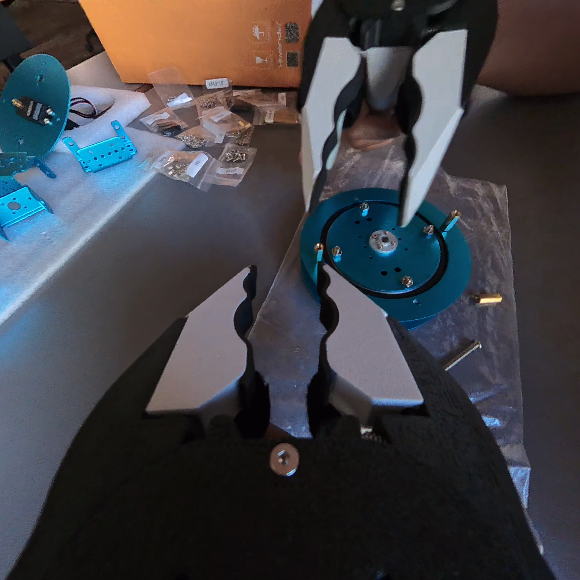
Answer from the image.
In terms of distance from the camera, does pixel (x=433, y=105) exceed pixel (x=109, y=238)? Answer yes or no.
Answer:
No.
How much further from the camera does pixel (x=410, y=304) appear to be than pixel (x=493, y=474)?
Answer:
10.5 centimetres.
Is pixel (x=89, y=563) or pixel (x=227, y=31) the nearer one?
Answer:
Pixel (x=89, y=563).
